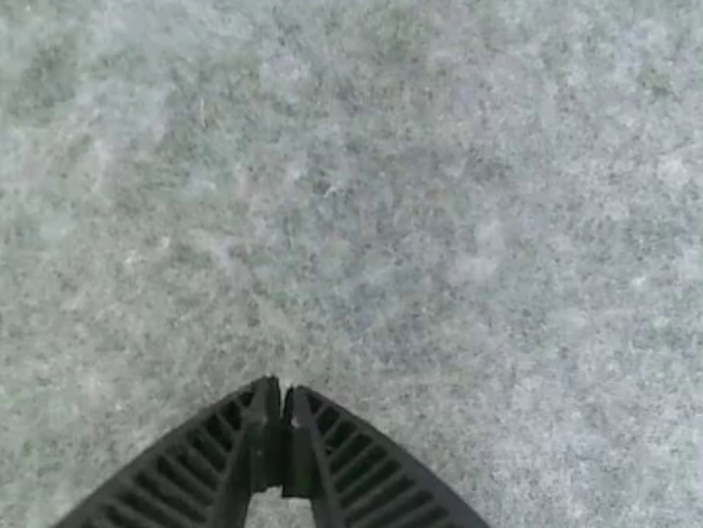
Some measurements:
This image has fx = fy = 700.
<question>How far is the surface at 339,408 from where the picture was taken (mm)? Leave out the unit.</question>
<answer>119</answer>
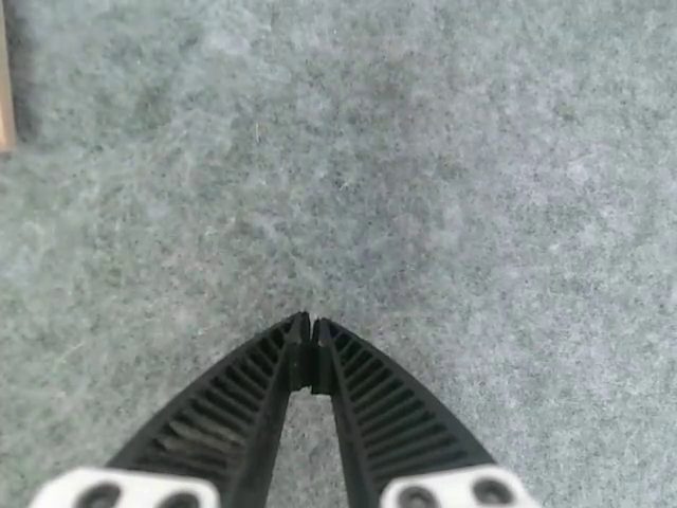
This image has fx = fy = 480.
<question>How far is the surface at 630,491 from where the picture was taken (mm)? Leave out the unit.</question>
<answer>171</answer>
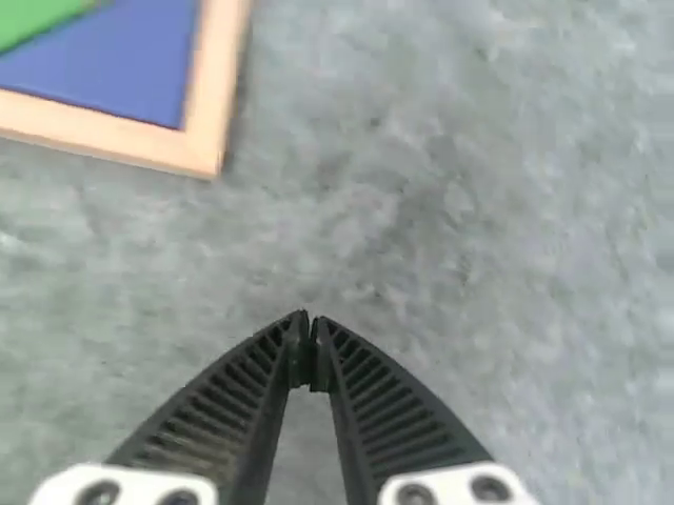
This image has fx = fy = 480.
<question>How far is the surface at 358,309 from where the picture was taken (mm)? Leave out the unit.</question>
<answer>147</answer>
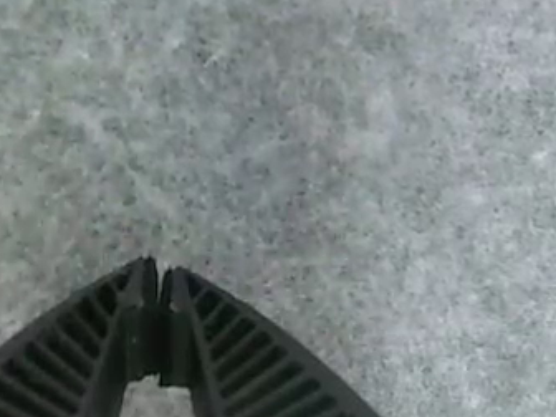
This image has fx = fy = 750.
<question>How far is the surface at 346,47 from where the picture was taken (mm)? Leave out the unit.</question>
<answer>157</answer>
